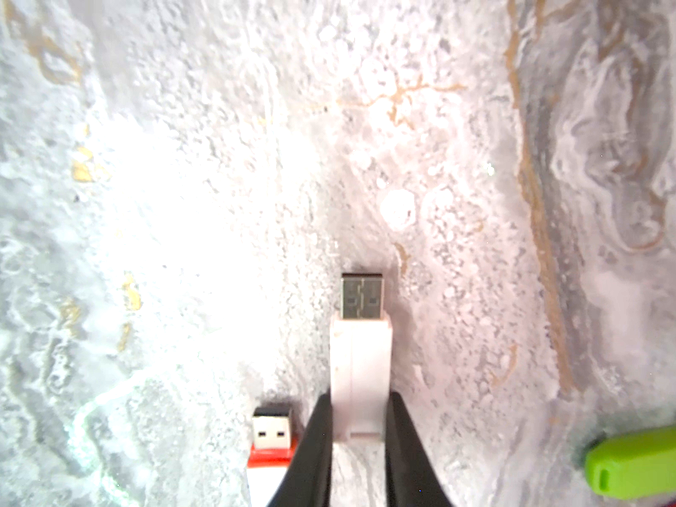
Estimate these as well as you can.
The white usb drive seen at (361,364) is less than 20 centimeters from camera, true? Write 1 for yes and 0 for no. 1
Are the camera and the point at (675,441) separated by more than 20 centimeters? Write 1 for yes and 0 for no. 0
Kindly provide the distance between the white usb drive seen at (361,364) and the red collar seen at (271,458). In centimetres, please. 4.6 centimeters
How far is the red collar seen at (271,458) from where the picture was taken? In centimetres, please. 9.7 centimeters
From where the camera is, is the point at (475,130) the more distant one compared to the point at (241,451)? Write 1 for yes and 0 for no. 0
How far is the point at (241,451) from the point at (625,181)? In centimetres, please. 14.7 centimeters
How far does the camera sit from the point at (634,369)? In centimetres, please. 9.3 centimeters
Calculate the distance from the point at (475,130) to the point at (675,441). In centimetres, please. 12.7 centimeters
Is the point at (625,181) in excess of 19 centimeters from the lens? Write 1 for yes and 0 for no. 0
